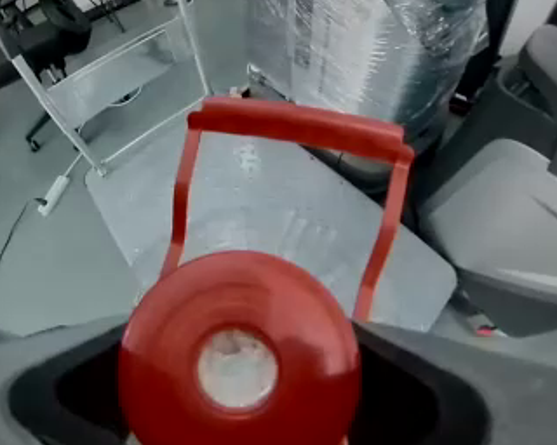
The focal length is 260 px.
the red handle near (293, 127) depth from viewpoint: 108 millimeters
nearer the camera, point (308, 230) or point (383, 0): Point (383, 0)
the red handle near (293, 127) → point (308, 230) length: 621 millimeters
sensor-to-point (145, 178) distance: 783 millimeters
